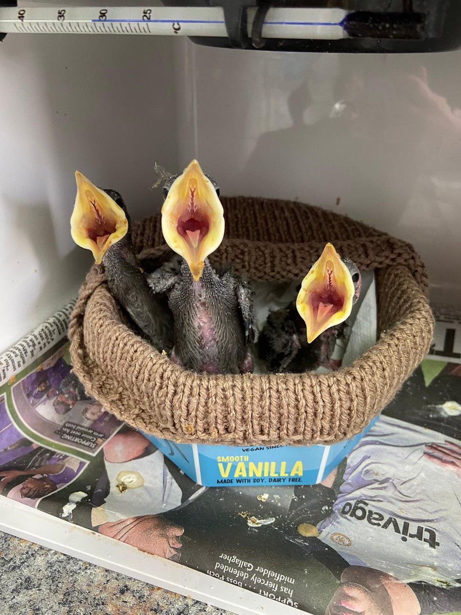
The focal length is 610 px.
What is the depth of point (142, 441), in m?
0.331
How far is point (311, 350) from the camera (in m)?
0.334
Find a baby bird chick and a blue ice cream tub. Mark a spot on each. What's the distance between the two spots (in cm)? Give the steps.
Baby bird chick: at (201, 283), depth ≈ 28.3 cm
Blue ice cream tub: at (256, 461), depth ≈ 29.6 cm
Gap in the image plane ≈ 9.0 cm
Depth gap = 29.6 - 28.3 = 1.3 cm
Straight-line distance = √(gap in the image plane² + depth gap²) = √(9.0² + 1.3²) = 9.1 cm
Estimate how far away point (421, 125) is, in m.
0.398
